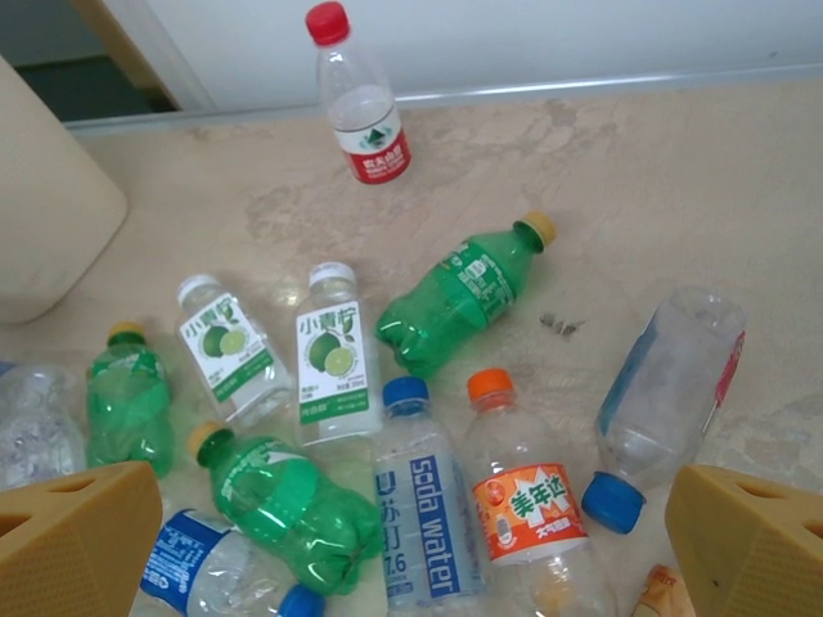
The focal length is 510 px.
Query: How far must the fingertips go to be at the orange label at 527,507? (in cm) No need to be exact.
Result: 21
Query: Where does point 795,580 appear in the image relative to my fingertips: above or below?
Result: Below.
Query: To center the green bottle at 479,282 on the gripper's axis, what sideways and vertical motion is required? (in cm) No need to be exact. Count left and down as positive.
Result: -5, 8
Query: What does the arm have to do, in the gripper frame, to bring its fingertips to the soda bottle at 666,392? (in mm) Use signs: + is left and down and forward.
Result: -150, 108, 176
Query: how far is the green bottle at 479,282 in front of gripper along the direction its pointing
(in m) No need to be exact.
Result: 0.26
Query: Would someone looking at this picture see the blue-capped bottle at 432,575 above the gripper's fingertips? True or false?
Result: False.
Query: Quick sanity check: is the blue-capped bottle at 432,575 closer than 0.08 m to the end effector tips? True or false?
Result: False.
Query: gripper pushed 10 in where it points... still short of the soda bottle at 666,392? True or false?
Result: False.
